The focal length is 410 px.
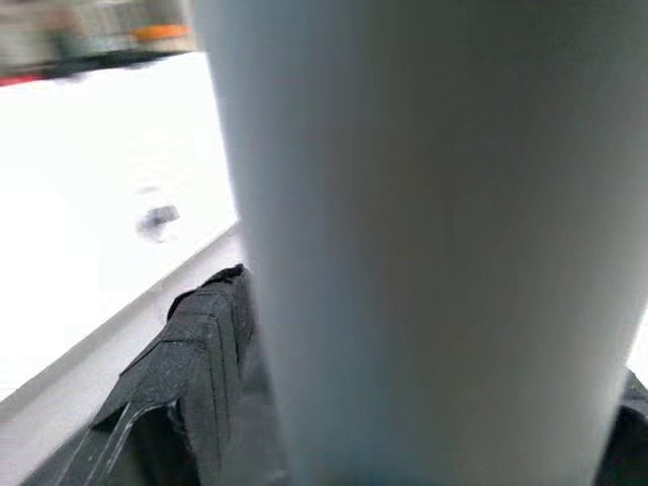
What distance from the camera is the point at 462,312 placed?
0.051 meters

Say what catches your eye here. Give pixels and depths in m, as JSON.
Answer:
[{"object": "leg", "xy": [405, 244], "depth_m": 0.049}]

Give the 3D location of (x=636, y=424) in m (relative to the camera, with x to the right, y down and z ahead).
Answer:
(0.047, 0.029, 0.062)

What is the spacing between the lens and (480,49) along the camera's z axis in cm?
4.2

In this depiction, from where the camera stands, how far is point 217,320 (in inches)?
2.96

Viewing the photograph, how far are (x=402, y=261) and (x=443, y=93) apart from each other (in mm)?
20

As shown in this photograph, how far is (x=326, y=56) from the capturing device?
44mm

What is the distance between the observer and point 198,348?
68mm

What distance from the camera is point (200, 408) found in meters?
0.065

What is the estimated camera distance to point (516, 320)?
0.052 m

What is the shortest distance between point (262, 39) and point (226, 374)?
0.057m

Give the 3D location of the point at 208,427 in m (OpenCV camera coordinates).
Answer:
(-0.019, 0.031, 0.067)

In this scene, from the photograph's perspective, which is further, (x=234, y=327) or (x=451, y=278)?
(x=234, y=327)

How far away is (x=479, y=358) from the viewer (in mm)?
55

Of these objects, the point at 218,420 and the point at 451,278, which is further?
the point at 218,420

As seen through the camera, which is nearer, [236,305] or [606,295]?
[606,295]

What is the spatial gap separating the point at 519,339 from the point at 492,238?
1.6 centimetres

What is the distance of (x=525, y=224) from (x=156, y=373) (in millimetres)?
58
